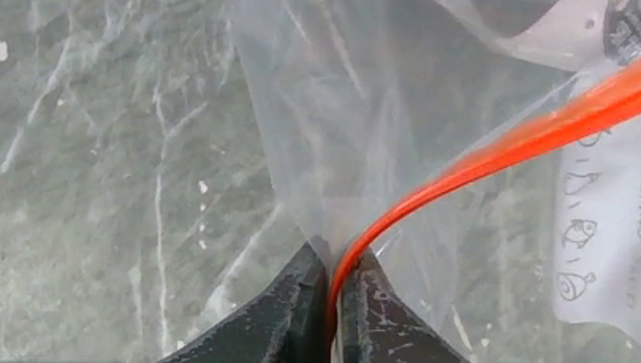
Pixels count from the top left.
Question: Estimate how far point (x=165, y=171) lies from point (x=81, y=73) in the physical scene. Tell me briefly.
Answer: Around 7.3cm.

Question: Based on this photo, what's the distance between point (x=417, y=143) and point (x=108, y=324)? Tell me briefly.
Answer: Roughly 18.7cm.

Question: Please tell me the depth of point (x=128, y=168) as seen from the camera. Tell me briefly.
Answer: Approximately 36.4cm.

Question: What's the 3D distance point (x=95, y=116) to point (x=128, y=168)? Tell me briefly.
Answer: It comes to 3.5cm.

Question: camera to point (x=165, y=171) distance pls
Tell me briefly.
Answer: Approximately 36.6cm.

Question: Depth reading at point (x=314, y=210)? Tell me briefly.
Answer: It's about 36.7cm away.

Question: For this image, determine the depth of point (x=108, y=324). Tell me briefly.
Answer: Somewhere near 34.1cm.

